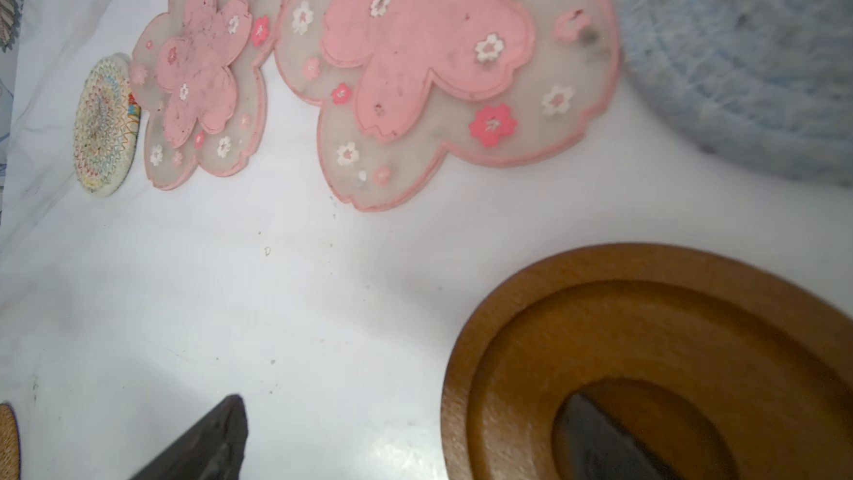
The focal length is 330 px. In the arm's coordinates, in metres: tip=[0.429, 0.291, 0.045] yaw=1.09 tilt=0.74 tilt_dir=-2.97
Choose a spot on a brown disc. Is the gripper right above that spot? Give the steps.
Brown disc: pixel (654, 331)
Spot straight below the gripper: (436, 381)
Gap right in the picture ≈ 0.065 m
Gap up in the picture ≈ 0.024 m
Picture right, in the arm's axes = (cos(yaw), sin(yaw)) = (cos(1.09), sin(1.09)) = (0.462, 0.887)
Picture up, in the arm's axes = (-sin(yaw), cos(yaw)) = (-0.887, 0.462)
Move = gap right × picture right + gap up × picture up = 0.065 × (0.462, 0.887) + 0.024 × (-0.887, 0.462) = (0.009, 0.069) m
Goal = tip + move = (0.429, 0.291) + (0.009, 0.069) = (0.438, 0.360) m
Length of the move = √(0.009² + 0.069²) = 0.070 m
Lined up (within 0.02 m)? 0.070 ≥ 0.02, so no
